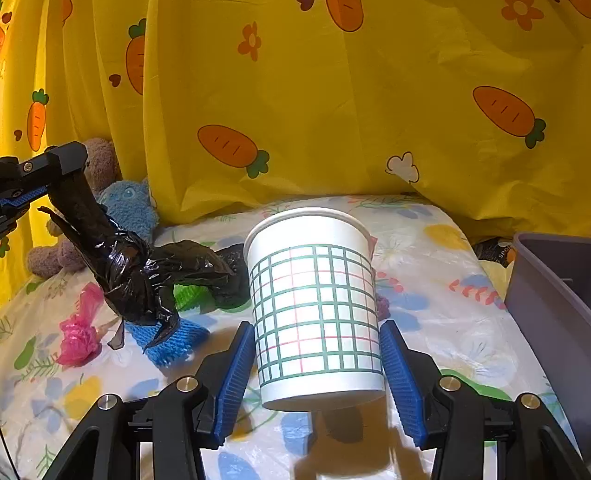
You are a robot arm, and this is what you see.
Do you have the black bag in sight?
Yes
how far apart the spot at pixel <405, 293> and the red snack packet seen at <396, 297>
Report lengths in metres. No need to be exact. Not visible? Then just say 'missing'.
missing
